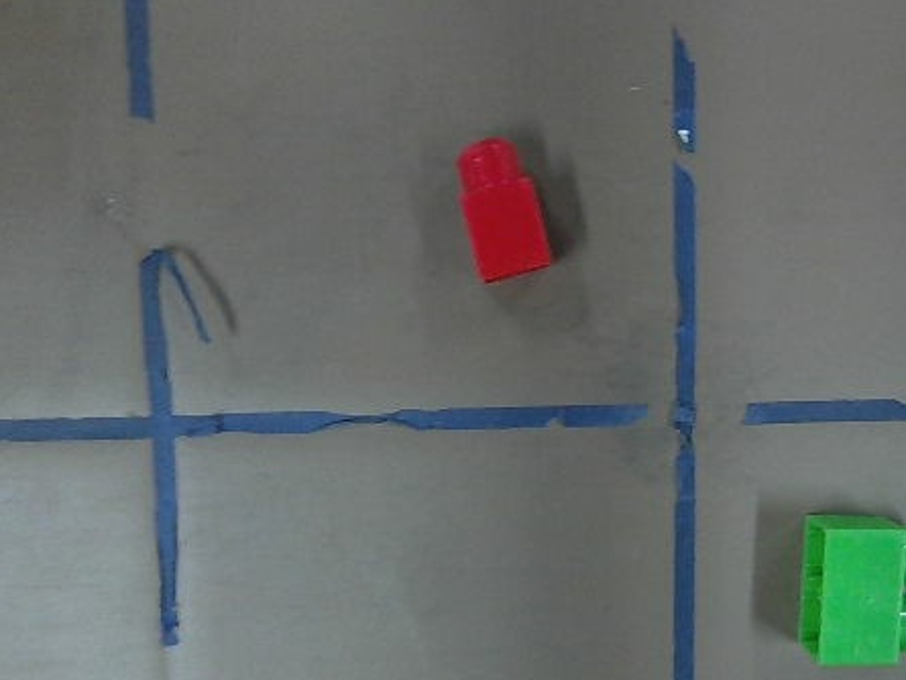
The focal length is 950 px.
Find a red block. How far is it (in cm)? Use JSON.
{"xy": [503, 208], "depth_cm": 39.5}
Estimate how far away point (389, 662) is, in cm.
44.9
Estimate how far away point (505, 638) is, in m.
0.451
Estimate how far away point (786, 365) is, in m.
0.442
